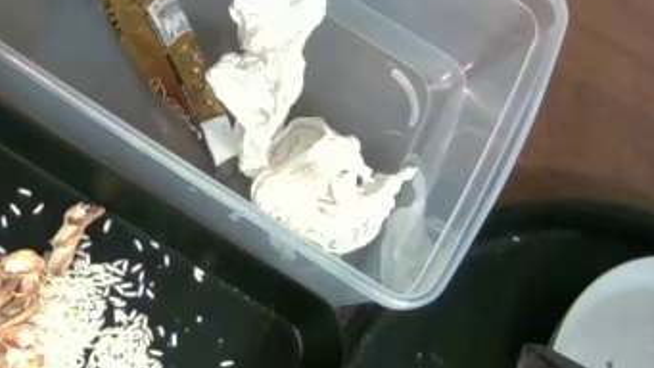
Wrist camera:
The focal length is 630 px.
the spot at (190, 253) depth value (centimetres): 32.4
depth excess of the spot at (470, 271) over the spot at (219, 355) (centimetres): 5.9
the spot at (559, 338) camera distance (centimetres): 35.6
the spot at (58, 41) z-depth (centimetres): 34.1
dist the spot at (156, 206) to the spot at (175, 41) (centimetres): 9.3
